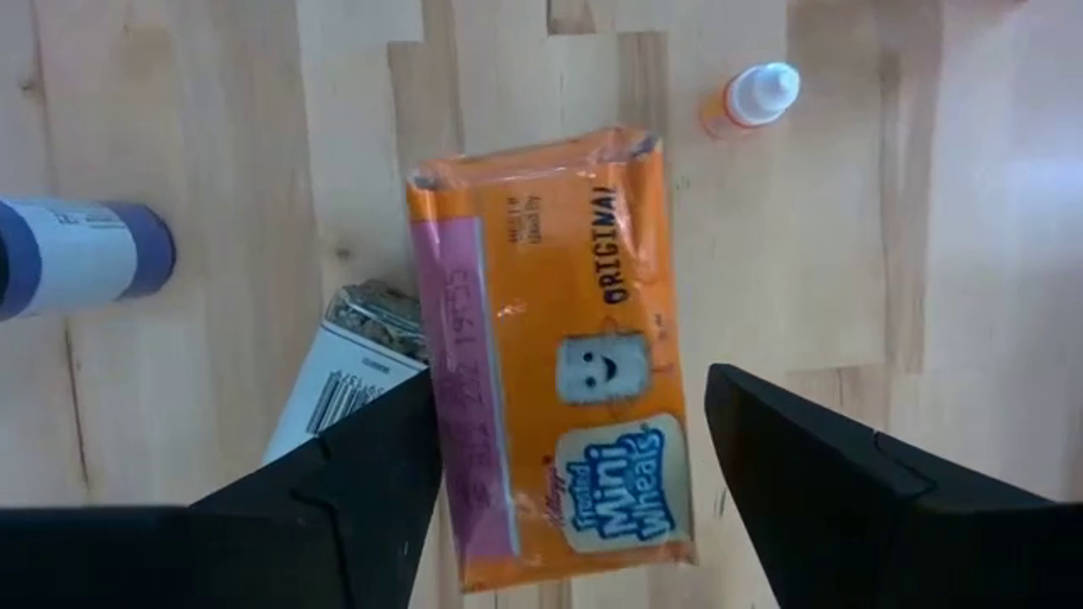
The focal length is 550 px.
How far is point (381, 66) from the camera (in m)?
0.197
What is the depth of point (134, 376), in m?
0.207
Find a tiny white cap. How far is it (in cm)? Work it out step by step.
Position in the image: (765, 90)
Endpoints: (729, 110), (799, 75)
Span in the image = sqrt((799 - 729)^2 + (110 - 75)^2) = 78 px
Real span ≈ 2.3 cm
Distance from the camera = focal length * real span / span in the image = 550 * 2.3 / 78 = 16.2 cm
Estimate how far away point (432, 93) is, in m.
0.199
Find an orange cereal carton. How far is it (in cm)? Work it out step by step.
Position in the image: (538, 227)
Endpoints: (531, 147), (587, 572)
Span in the image = sqrt((587 - 531)^2 + (572 - 147)^2) = 429 px
Real span ≈ 6.9 cm
Distance from the camera = focal length * real span / span in the image = 550 * 6.9 / 429 = 8.8 cm
